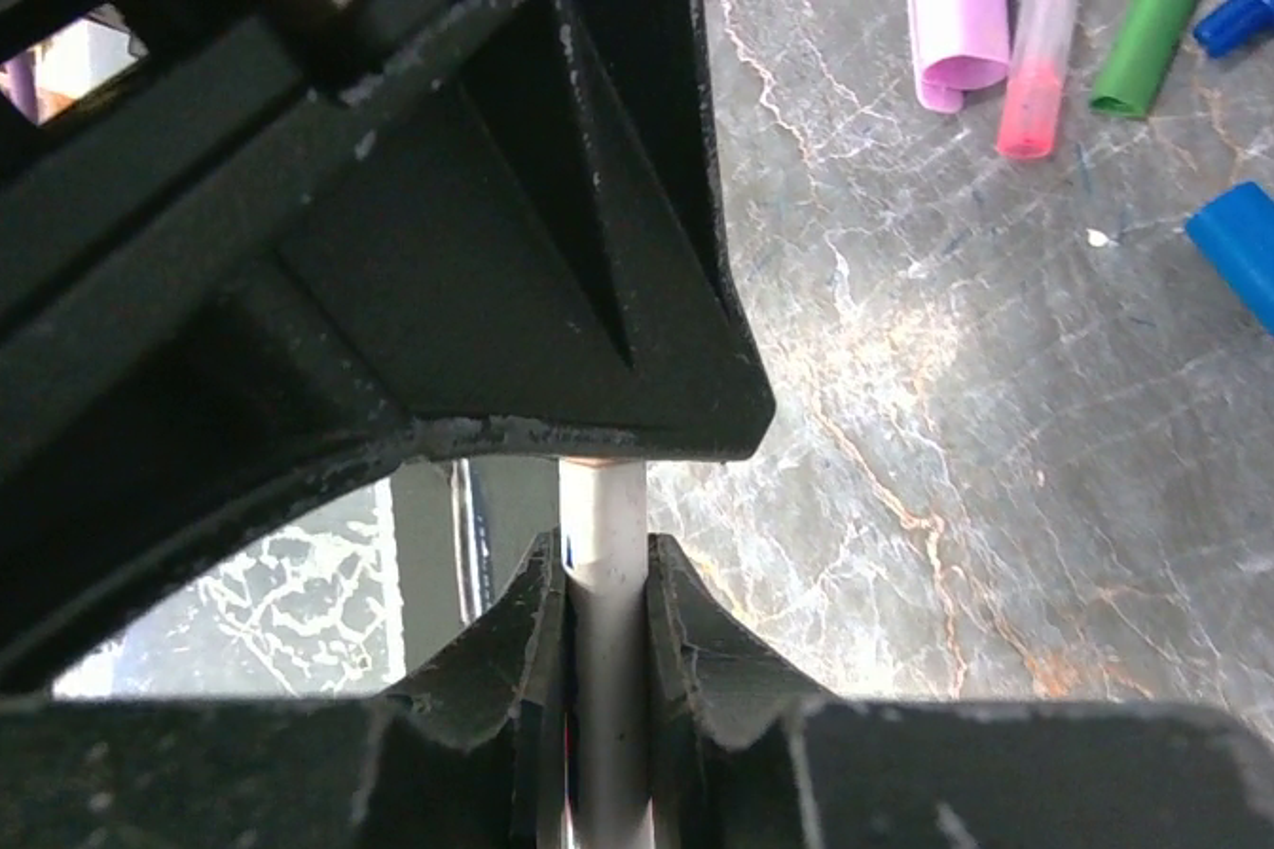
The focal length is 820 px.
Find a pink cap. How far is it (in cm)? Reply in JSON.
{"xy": [969, 46], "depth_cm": 19.6}
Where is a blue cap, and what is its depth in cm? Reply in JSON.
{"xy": [1265, 254], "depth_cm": 16.3}
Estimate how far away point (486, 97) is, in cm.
7.8
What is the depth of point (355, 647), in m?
0.379
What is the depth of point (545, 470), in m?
0.307
